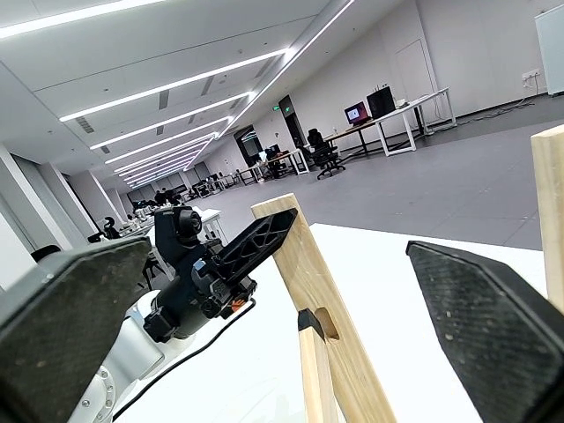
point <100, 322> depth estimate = 7 centimeters.
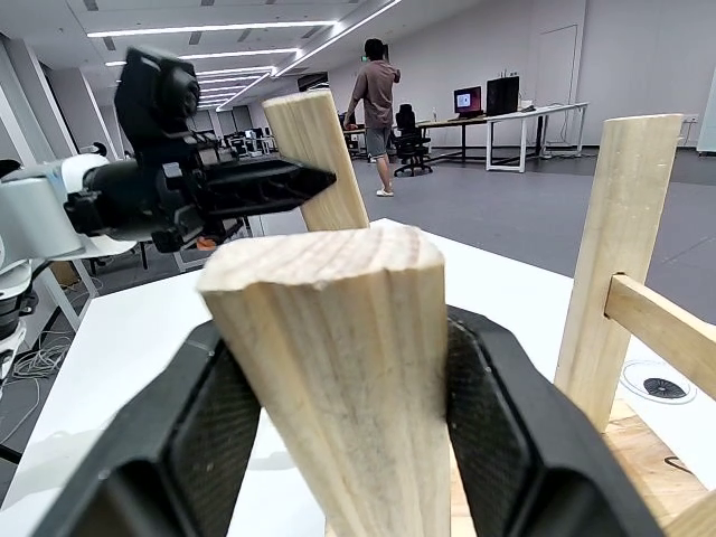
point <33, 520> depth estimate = 27 centimeters.
